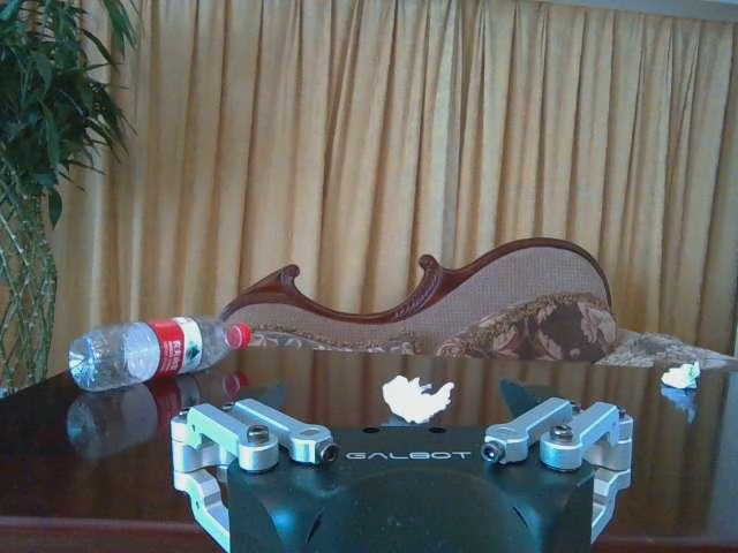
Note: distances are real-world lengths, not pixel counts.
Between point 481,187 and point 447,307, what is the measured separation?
868mm

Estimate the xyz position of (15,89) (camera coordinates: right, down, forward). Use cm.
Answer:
(-120.3, -65.2, 152.2)

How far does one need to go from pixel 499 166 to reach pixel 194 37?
1.692 m

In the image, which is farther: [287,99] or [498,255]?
[287,99]

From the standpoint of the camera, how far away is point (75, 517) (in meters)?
0.249

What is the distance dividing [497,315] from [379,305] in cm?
81.4

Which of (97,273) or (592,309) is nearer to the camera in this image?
(592,309)

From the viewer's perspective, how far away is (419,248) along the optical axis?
2389mm

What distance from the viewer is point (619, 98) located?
97.53 inches

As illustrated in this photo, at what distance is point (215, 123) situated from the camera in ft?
7.513

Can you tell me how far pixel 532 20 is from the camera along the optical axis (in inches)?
95.19

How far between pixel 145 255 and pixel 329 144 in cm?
108.4

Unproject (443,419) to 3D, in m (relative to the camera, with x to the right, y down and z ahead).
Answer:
(0.066, 0.127, 0.419)

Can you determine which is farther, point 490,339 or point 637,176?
point 637,176

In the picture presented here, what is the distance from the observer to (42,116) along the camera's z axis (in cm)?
155.7

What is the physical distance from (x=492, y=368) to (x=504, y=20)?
2.381m

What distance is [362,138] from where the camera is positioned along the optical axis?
2.362 m

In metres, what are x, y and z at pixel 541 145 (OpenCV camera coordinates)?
(0.916, -0.742, 2.459)

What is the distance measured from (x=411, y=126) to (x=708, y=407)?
2.077m

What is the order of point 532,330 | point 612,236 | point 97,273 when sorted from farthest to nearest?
point 612,236, point 97,273, point 532,330

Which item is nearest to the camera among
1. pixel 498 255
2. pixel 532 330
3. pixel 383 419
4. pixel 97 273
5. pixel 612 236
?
pixel 383 419

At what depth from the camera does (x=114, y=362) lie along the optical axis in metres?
0.434

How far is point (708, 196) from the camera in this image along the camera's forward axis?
253.8 cm
